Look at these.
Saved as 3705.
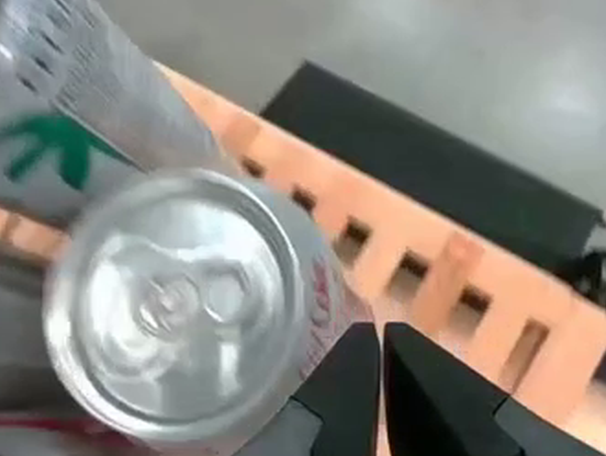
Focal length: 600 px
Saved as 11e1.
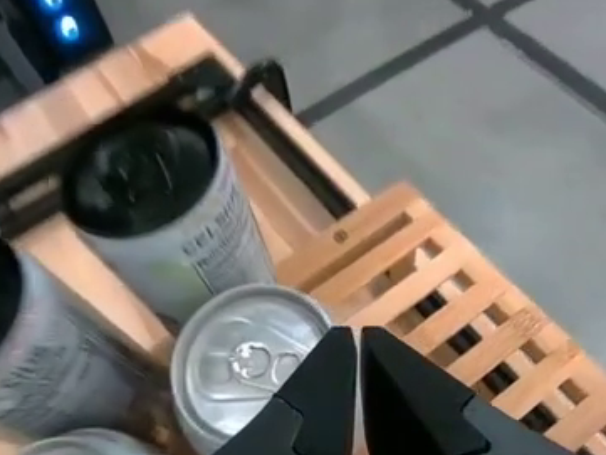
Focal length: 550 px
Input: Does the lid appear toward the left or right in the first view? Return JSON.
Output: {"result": "left"}
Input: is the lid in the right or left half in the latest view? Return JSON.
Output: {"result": "left"}
